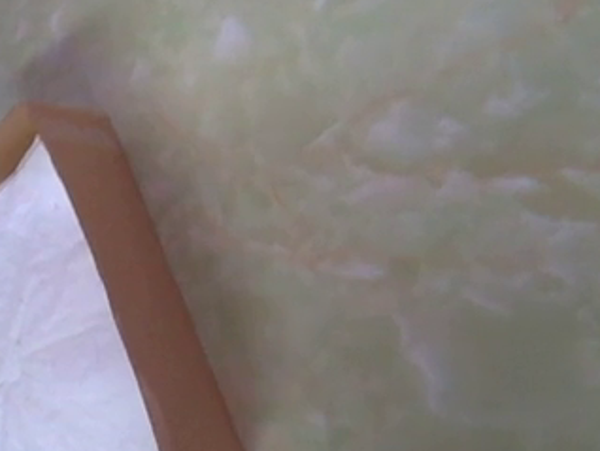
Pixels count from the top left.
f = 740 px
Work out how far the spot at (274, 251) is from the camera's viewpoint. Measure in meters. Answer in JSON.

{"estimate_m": 0.341}

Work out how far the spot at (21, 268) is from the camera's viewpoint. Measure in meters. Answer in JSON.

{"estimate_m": 0.382}

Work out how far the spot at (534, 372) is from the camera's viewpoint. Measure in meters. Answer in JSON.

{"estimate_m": 0.285}

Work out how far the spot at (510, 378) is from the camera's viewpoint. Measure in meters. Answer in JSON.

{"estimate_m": 0.289}

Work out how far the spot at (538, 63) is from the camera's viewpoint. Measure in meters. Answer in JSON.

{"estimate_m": 0.291}

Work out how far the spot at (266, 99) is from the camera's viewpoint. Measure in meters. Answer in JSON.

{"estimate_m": 0.346}

